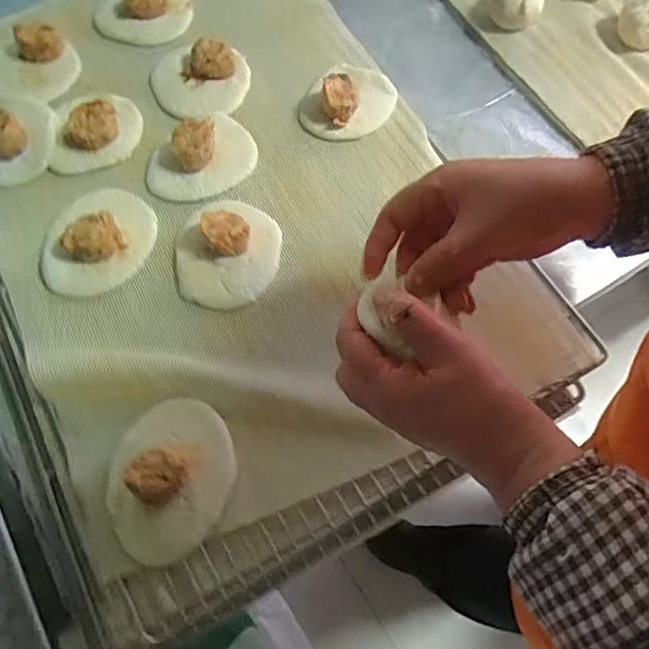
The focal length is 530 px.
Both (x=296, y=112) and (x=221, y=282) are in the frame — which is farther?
(x=296, y=112)

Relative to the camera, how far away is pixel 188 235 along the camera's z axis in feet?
1.473

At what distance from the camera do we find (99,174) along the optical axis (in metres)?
0.480

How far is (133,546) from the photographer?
0.361m

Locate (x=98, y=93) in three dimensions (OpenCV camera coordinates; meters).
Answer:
(-0.218, -0.223, 0.511)

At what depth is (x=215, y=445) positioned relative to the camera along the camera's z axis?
380 millimetres

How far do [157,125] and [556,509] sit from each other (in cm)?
46.0

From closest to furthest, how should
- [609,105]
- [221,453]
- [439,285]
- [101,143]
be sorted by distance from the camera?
[439,285] → [221,453] → [101,143] → [609,105]

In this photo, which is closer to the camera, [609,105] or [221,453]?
[221,453]

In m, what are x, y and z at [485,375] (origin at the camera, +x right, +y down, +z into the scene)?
(0.079, 0.025, 0.260)

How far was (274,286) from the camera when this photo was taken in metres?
0.433

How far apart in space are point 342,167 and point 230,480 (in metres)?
0.292

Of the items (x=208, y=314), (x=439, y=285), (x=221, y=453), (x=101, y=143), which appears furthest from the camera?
(x=101, y=143)

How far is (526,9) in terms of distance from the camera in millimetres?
544

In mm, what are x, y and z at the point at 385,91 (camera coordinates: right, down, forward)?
(58, -220, 502)

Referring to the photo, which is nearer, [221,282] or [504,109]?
[221,282]

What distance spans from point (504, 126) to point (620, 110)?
0.395 ft

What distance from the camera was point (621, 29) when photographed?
565mm

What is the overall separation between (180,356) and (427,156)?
0.291 m

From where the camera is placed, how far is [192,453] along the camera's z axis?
1.244 ft

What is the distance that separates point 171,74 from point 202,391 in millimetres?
319

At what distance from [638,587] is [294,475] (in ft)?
0.734

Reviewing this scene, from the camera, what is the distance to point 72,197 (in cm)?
47.1
